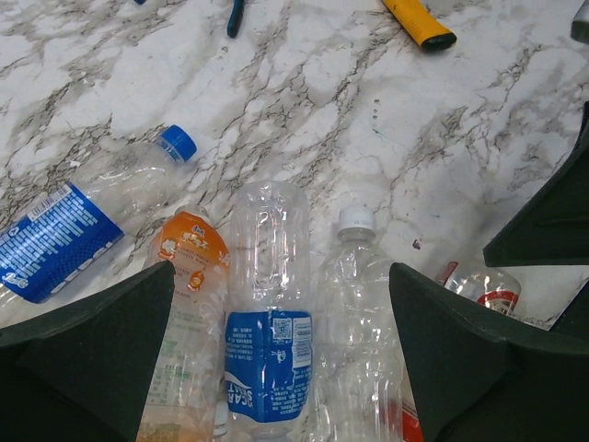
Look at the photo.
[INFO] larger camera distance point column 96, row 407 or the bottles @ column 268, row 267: the bottles @ column 268, row 267
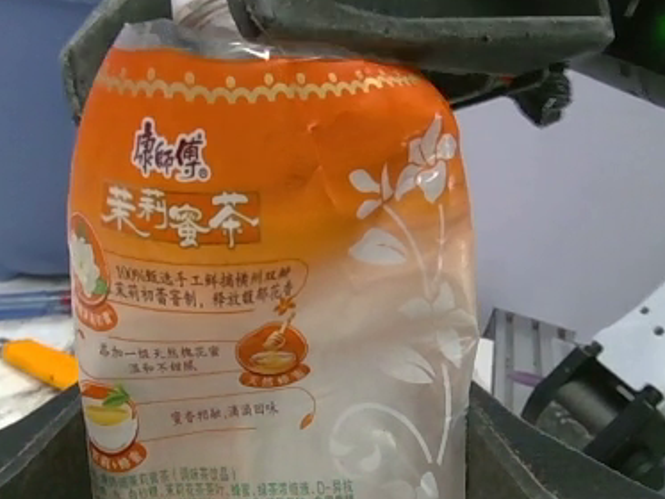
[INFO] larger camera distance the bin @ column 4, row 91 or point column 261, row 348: the bin @ column 4, row 91
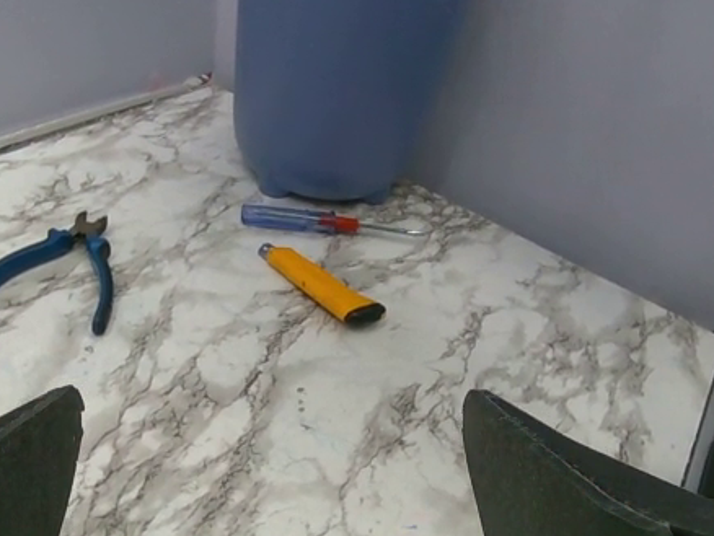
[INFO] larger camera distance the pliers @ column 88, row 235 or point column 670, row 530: the pliers @ column 88, row 235
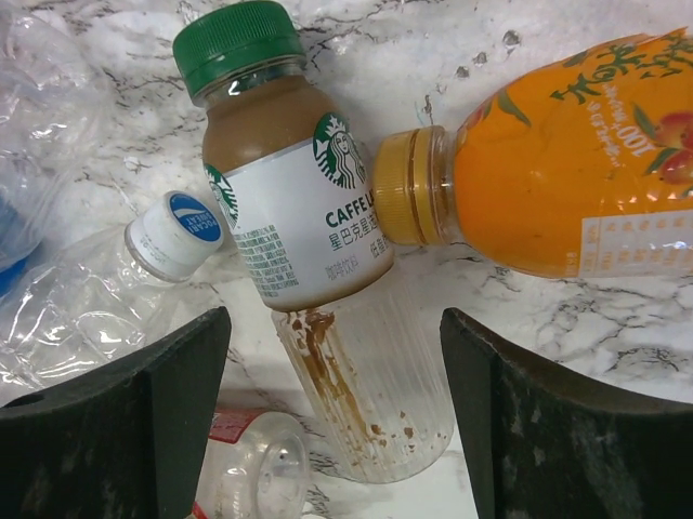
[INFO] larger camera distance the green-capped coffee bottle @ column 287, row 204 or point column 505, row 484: the green-capped coffee bottle @ column 287, row 204
